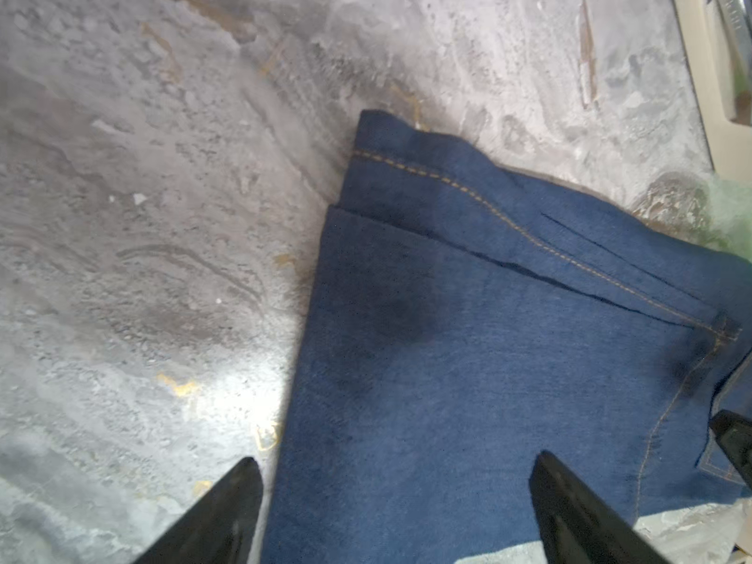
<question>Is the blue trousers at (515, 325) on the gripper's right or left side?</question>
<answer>right</answer>
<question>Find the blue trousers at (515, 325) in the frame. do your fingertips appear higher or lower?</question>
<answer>lower</answer>
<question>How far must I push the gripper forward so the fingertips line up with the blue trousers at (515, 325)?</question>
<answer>about 7.7 cm</answer>
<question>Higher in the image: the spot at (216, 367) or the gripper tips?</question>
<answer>the spot at (216, 367)</answer>
